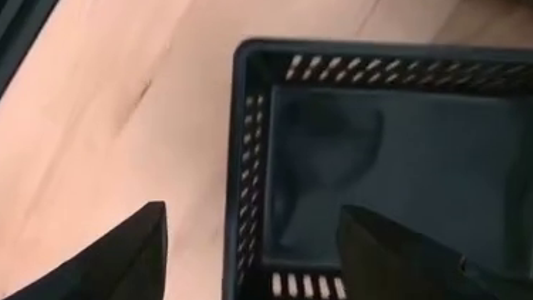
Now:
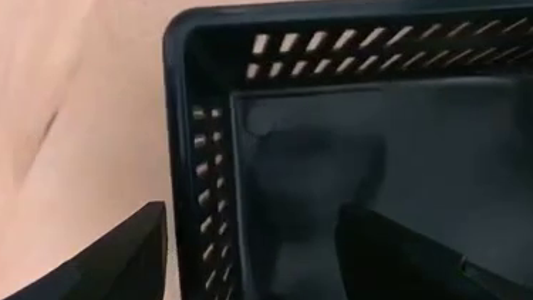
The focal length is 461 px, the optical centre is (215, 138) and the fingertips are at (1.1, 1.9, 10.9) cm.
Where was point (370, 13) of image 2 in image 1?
[376, 52]
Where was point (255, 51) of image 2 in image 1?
[293, 63]
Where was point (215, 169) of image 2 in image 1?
[255, 139]
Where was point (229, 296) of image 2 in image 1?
[253, 227]
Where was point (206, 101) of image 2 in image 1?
[255, 92]
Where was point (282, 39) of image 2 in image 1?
[311, 58]
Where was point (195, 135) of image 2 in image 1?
[250, 115]
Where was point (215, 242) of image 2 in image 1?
[249, 188]
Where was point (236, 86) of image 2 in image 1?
[277, 82]
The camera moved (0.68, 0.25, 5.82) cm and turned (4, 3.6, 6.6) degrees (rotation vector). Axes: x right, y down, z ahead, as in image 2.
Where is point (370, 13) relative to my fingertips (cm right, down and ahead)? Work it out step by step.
Match in image 1: (376, 52)
Lens distortion: small
Corrected for the turn = (376, 52) rotated by (-4, -3.6, -6.6) degrees = (334, 70)
Shift in y = 70 - 13 = 57 px
Pixels from centre = 70 - 138 = -68 px
Depth = (focal length * move down - pixels from centre * move ahead) / shift = (461 * 0.25 - (-68) * 5.82) / 57 = (115.25 - (-395.76)) / 57 = 511.01 / 57 = 9.0 cm
Right of the camera = (x - centre x) * depth / focal length = (370 - 215) * 9.0 / 461 = 3.0 cm
Down from the camera = (y - centre y) * depth / focal length = (13 - 138) * 9.0 / 461 = -2.4 cm
From the fingertips = (right, down, depth) - fingertips = (3.0, -2.4, 9.0) - (1.1, 1.9, 10.9) = (1.9, -4.3, -1.9) cm
Would closing now pinch that exact spot? no
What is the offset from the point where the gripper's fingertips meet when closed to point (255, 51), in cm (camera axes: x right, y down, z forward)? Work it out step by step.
Match in image 1: (293, 63)
Lens distortion: small
Corrected for the turn = (293, 63) rotated by (-4, -3.6, -6.6) degrees = (256, 89)
Shift in y = 89 - 51 = 38 px
Pixels from centre = 89 - 138 = -49 px
Depth = (focal length * move down - pixels from centre * move ahead) / shift = (461 * 0.25 - (-49) * 5.82) / 38 = (115.25 - (-285.18)) / 38 = 400.43 / 38 = 10.5 cm
Right of the camera = (x - centre x) * depth / focal length = (255 - 215) * 10.5 / 461 = 0.9 cm
Down from the camera = (y - centre y) * depth / focal length = (51 - 138) * 10.5 / 461 = -2.0 cm
From the fingertips = (right, down, depth) - fingertips = (0.9, -2.0, 10.5) - (1.1, 1.9, 10.9) = (-0.2, -3.9, -0.4) cm
Would closing now pinch that exact spot? no
